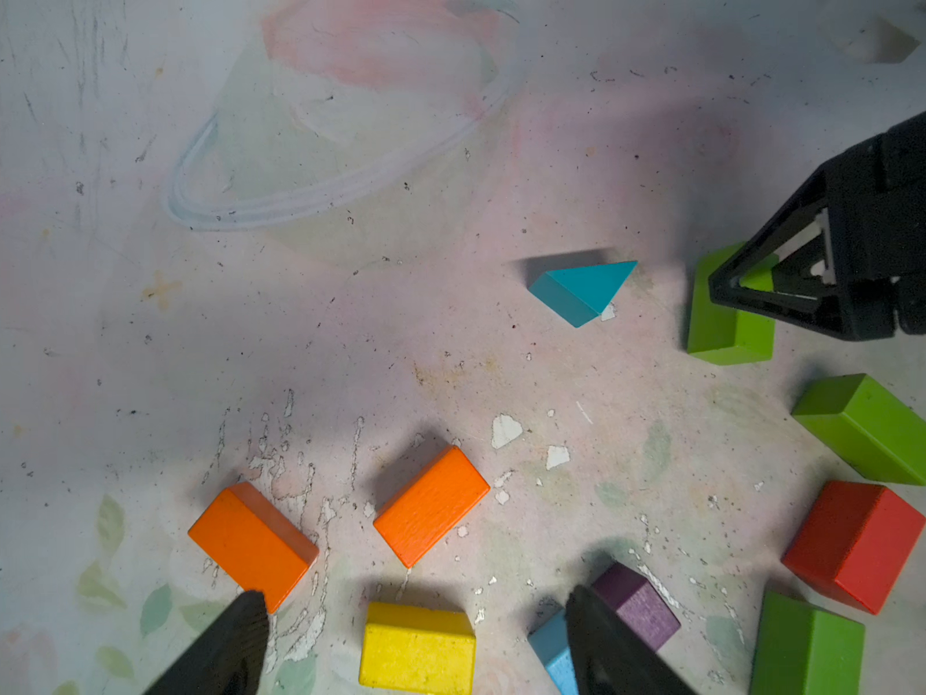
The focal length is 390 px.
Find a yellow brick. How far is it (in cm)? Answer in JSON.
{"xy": [421, 645], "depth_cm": 19.7}
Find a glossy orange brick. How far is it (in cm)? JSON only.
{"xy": [448, 488], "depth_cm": 20.6}
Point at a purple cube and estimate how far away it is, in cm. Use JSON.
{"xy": [625, 589], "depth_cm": 20.9}
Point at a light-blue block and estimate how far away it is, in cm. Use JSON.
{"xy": [575, 291], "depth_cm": 22.1}
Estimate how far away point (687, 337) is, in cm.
25.1
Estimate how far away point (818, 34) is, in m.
0.283
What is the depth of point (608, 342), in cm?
24.8
